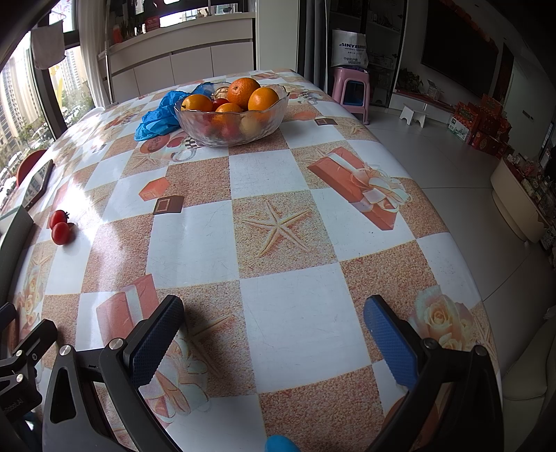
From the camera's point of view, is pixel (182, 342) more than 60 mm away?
Yep.
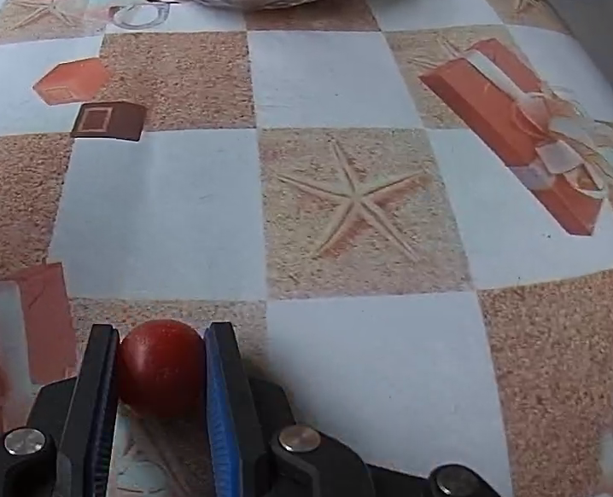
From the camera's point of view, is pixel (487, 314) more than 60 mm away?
Yep.
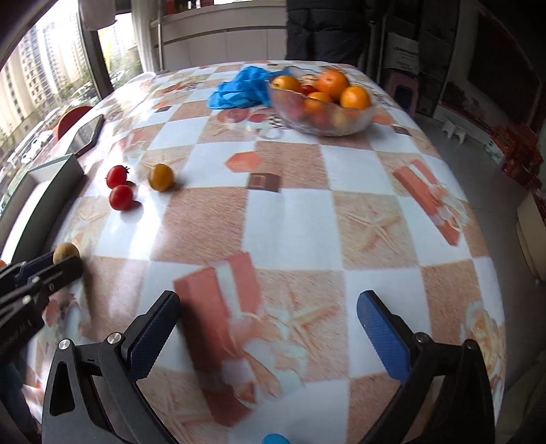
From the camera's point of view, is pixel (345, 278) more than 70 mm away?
Yep.
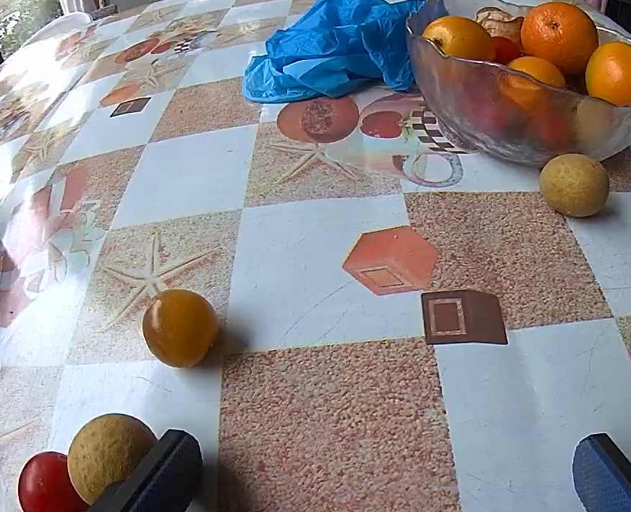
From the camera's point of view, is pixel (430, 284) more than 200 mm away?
Nope.
